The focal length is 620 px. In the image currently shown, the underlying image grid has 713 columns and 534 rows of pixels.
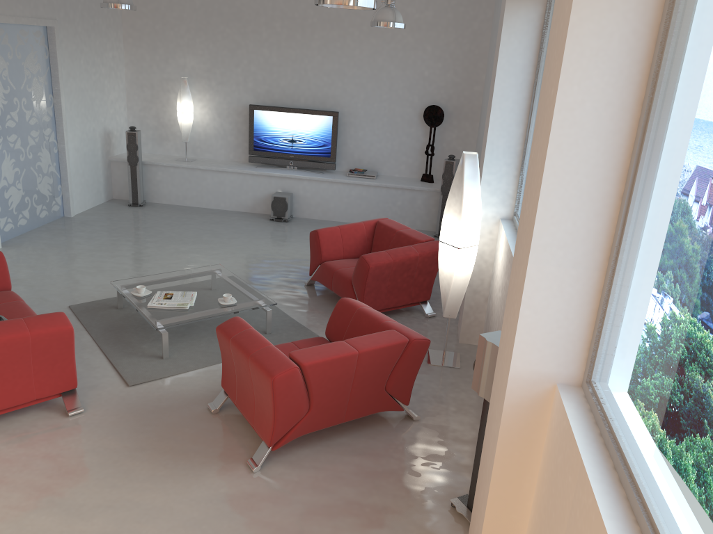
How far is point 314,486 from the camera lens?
145 inches

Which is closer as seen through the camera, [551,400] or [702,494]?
[702,494]

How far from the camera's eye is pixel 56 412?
4204mm

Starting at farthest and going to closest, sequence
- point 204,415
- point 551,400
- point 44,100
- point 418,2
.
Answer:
point 418,2
point 44,100
point 204,415
point 551,400

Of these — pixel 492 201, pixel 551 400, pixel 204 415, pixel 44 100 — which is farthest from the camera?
pixel 44 100

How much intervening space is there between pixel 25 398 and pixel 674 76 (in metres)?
4.06

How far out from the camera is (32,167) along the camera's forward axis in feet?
25.5

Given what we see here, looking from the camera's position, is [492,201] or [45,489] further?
[492,201]

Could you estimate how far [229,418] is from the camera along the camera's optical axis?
4273 millimetres

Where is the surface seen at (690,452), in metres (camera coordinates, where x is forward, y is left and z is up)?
(1.61, -0.87, -0.48)

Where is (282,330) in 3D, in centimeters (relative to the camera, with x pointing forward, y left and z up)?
(562, 68, -58)

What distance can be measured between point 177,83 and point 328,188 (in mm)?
2927

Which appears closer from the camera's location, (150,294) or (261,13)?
(150,294)

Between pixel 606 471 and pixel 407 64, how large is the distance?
7.85 metres

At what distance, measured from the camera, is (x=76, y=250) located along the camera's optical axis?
7290 millimetres

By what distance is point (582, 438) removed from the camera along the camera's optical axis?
2.24 meters

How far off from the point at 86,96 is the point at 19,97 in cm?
131

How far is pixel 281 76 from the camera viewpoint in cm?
931

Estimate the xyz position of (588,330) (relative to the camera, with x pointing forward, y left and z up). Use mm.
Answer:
(2513, -945, -259)

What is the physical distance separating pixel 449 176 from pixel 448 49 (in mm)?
1913

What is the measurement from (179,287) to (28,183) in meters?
3.45

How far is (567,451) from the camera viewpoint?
2323mm

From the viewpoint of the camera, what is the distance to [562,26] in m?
2.27
